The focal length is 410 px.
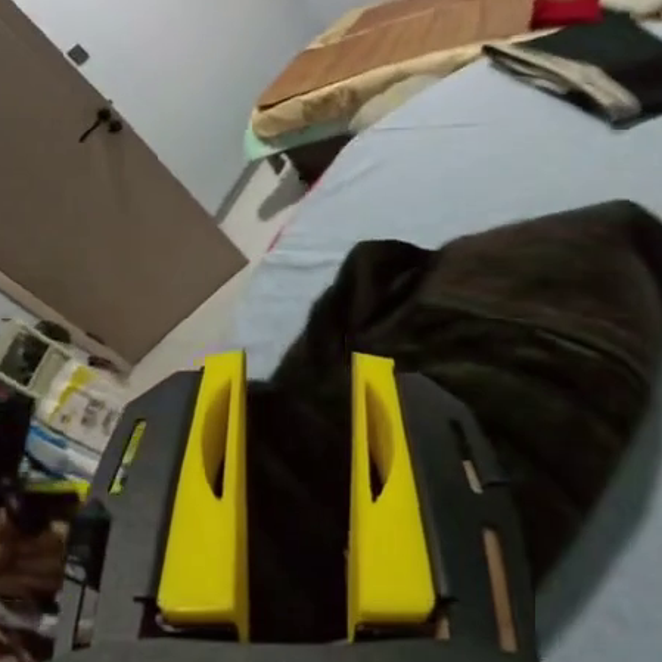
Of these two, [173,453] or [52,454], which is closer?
[173,453]

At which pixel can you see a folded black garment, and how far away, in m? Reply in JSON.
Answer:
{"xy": [608, 72], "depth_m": 0.446}

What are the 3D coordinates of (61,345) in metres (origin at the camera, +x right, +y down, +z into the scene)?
(-1.079, 0.035, 1.437)

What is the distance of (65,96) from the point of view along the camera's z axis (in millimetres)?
1344

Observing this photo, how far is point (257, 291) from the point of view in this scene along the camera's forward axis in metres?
0.53

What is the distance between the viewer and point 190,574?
2.32 inches

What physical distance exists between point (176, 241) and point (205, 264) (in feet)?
0.69

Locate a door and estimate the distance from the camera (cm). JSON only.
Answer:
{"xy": [19, 176], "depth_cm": 139.1}

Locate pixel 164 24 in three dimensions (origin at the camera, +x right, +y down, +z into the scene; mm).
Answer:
(-1007, -1989, 2116)

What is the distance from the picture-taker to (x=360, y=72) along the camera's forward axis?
1.62 meters

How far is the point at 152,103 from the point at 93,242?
1067mm

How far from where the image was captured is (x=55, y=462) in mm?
983

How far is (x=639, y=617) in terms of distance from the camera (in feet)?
0.56

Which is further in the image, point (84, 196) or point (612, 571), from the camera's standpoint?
point (84, 196)

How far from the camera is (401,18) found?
6.379 ft

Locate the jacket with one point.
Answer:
(535, 336)

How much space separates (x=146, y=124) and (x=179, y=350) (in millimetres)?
1373

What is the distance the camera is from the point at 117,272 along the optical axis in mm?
1822

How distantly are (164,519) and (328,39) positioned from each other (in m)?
2.90

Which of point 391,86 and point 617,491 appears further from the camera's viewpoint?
point 391,86
